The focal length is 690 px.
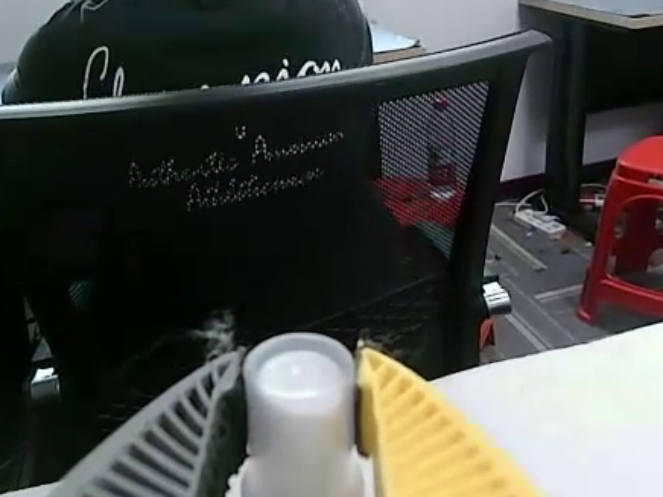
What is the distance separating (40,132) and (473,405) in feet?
1.27

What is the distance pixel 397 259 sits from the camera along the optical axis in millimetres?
749

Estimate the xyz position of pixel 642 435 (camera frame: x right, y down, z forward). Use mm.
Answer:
(195, 117, 439)

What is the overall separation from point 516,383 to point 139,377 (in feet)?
1.34

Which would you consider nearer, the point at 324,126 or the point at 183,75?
the point at 324,126

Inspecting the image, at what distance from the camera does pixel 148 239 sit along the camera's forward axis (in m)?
0.64

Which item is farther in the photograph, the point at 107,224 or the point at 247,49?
the point at 247,49

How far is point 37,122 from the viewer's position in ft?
1.74

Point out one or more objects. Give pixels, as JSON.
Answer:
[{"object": "black mesh chair", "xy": [216, 215]}]

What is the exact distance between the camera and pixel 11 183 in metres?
0.57

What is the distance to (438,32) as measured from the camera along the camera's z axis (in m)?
2.24

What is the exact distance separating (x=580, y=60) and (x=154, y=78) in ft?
5.95

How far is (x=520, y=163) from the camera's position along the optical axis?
2.51m

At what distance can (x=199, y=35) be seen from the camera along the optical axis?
0.72 meters

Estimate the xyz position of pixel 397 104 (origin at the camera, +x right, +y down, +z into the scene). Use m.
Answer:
(0.061, -0.133, 0.629)

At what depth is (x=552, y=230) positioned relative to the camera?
223.4 centimetres

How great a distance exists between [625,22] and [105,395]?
162.9cm

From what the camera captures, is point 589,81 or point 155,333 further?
point 589,81
